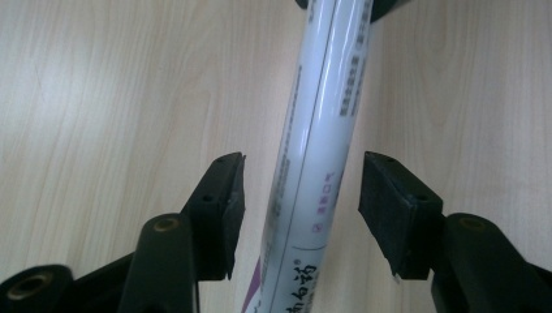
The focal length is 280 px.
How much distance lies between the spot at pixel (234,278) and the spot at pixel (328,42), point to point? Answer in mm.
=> 167
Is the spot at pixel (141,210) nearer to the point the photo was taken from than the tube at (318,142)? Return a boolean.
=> False
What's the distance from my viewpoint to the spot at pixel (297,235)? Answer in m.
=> 0.087
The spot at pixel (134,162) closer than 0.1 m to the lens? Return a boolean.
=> False
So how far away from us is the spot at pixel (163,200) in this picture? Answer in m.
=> 0.212
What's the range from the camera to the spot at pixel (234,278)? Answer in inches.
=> 7.5
